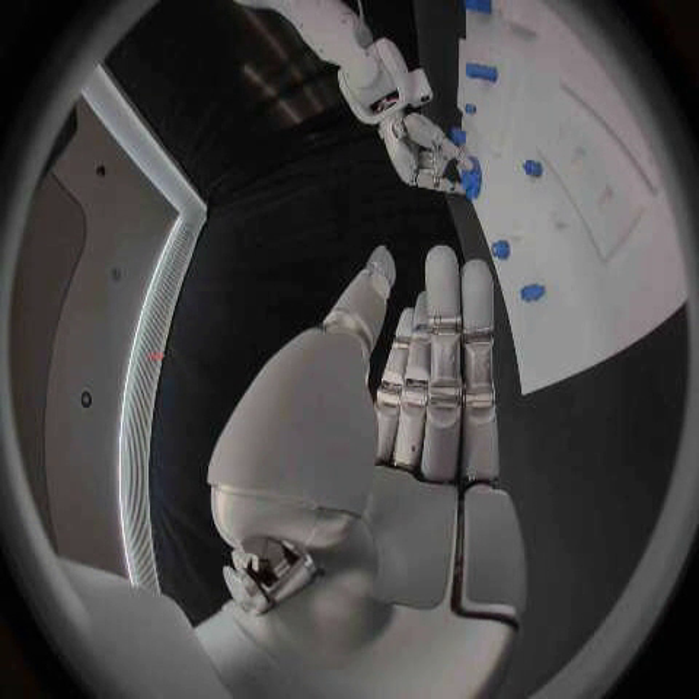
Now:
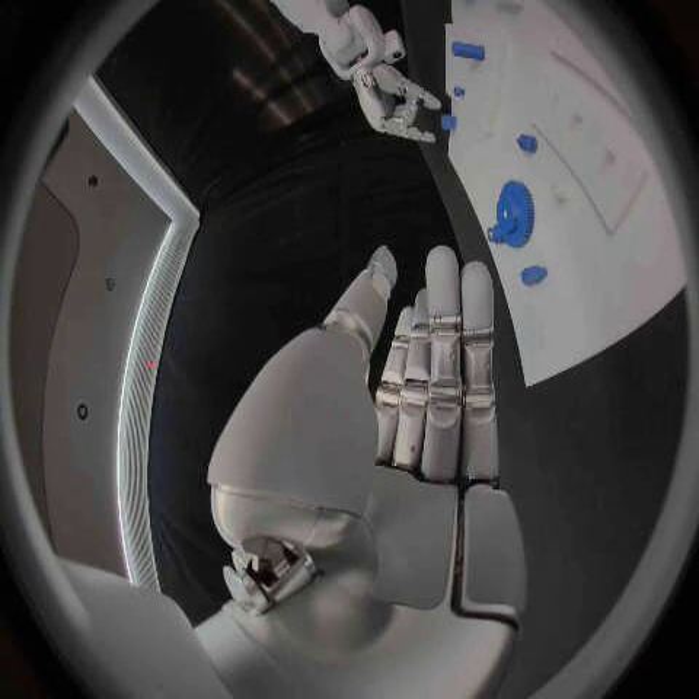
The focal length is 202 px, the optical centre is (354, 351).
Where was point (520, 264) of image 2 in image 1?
[521, 281]
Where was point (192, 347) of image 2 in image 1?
[197, 341]
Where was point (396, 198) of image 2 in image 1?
[402, 203]
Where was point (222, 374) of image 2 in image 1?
[226, 370]
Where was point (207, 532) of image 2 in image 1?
[208, 529]
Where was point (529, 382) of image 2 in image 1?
[527, 390]
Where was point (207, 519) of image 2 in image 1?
[208, 516]
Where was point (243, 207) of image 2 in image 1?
[250, 204]
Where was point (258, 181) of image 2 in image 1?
[265, 179]
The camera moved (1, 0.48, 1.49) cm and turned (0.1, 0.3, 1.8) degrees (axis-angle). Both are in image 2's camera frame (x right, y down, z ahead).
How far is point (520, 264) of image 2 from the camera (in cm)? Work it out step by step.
In image 1: (521, 281)
Lens distortion: too large to triangulate
Estimated depth ≈ 17.7 cm
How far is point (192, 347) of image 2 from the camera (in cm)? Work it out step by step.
In image 1: (197, 341)
Lens distortion: too large to triangulate
Estimated depth ≈ 87.2 cm
